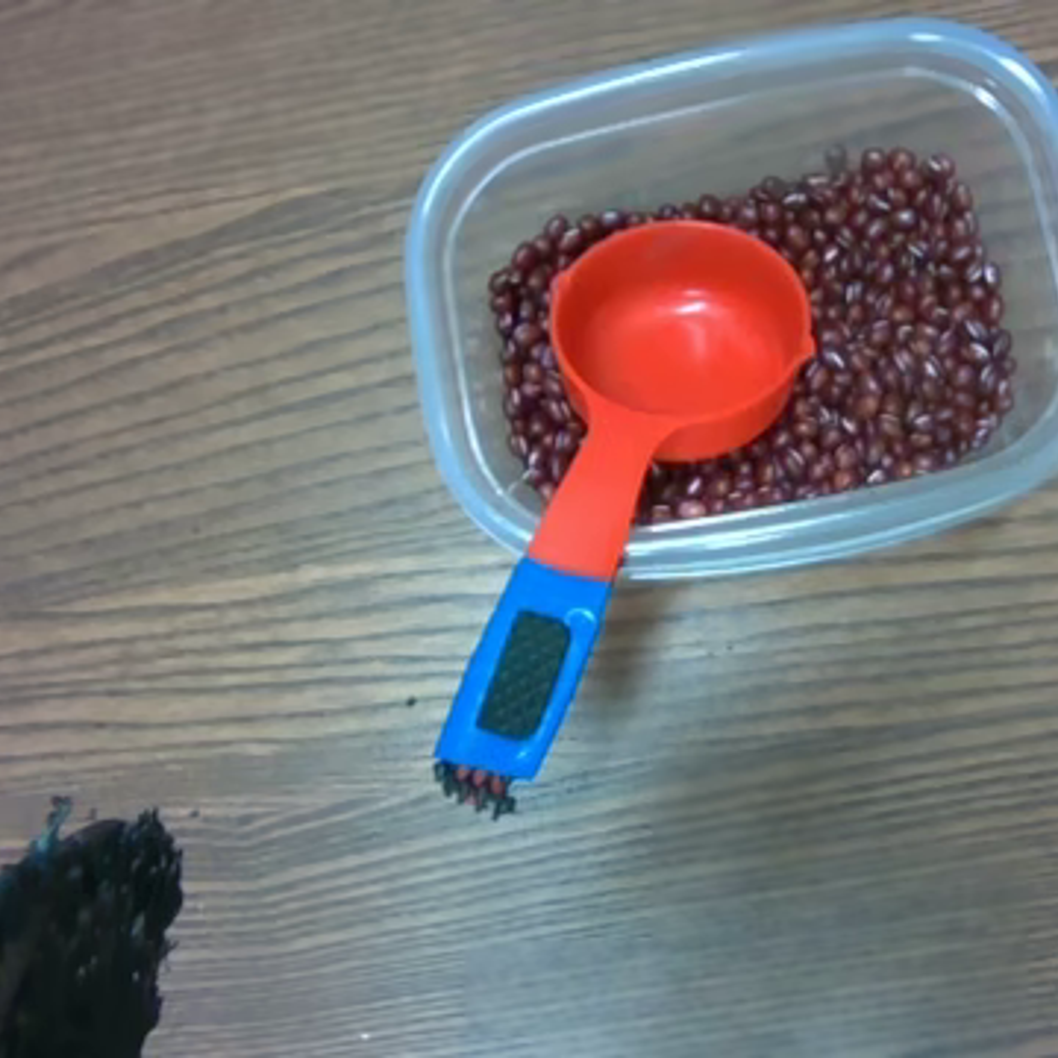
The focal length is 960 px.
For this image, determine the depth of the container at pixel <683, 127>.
~0.236 m.

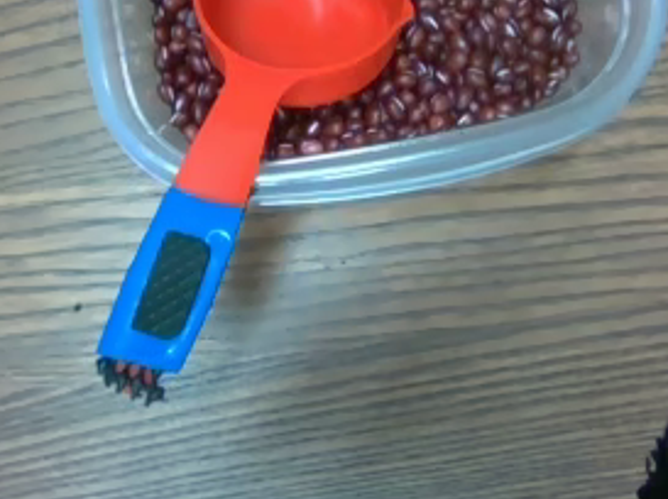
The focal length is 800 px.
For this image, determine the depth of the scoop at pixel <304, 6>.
~0.261 m.

